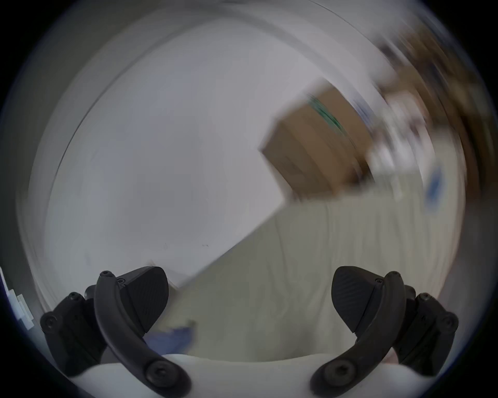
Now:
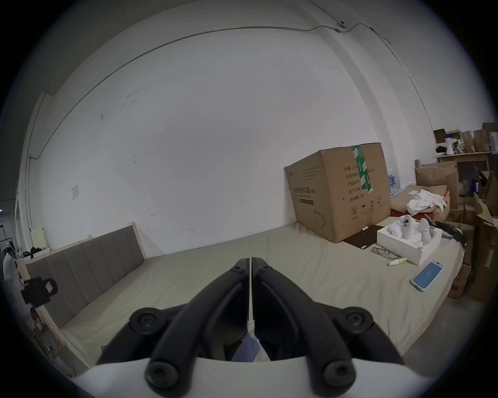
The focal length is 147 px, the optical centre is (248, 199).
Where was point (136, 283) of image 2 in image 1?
[177, 314]
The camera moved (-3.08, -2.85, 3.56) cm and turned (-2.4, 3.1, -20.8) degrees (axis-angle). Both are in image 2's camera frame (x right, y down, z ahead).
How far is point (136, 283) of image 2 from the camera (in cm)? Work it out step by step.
In image 1: (177, 314)
Lens distortion: too large to triangulate
Depth ~ 66.0 cm
